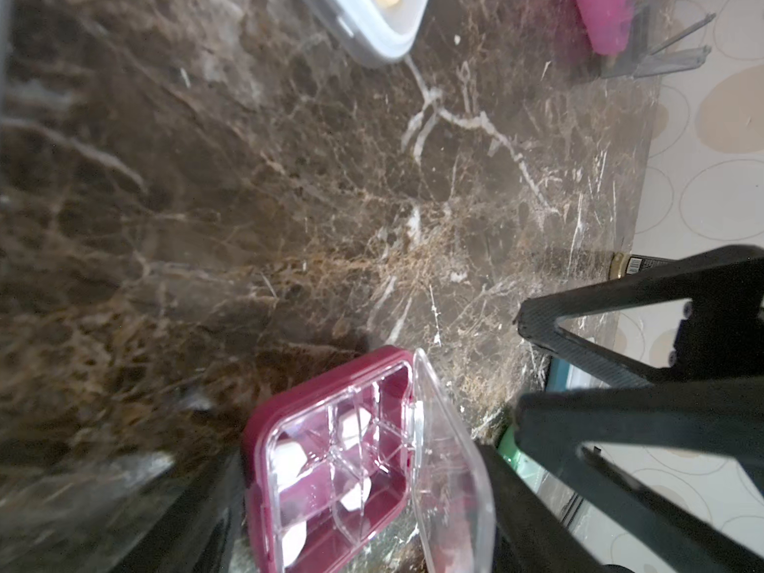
Q: tool tip to the pink box at (603, 14), in tool frame
Round it. Answer in a sentence.
A: Getting the fingertips onto the pink box at (603, 14) requires moving 0.17 m to the right, 0.13 m up and 0.21 m forward.
Q: my fingertips and the maroon pillbox at (332, 458): how far apart? Round it. Answer in a sentence.
A: Measured from the fingertips, the maroon pillbox at (332, 458) is 0.02 m away.
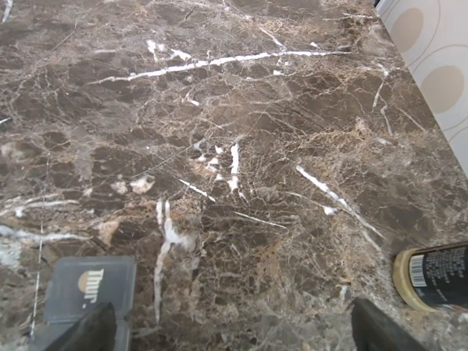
Q: my fingertips and the dark jar at (466, 279): how far apart? Round it. Answer in a sentence.
A: Measured from the fingertips, the dark jar at (466, 279) is 0.13 m away.
